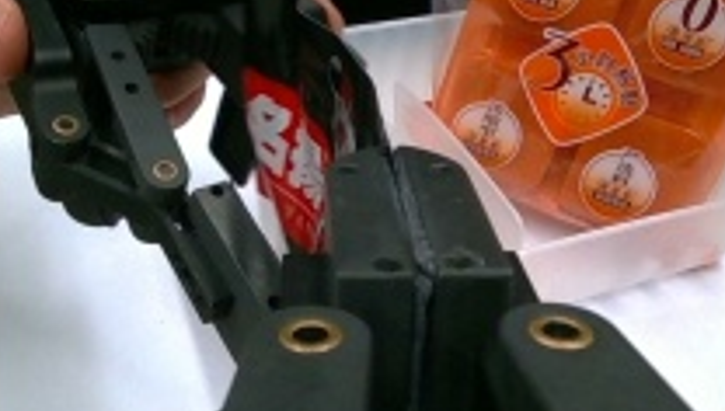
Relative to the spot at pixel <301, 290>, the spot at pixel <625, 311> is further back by 27 cm.
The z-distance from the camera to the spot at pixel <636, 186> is 37 cm.
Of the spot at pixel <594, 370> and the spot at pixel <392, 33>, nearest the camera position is the spot at pixel <594, 370>.
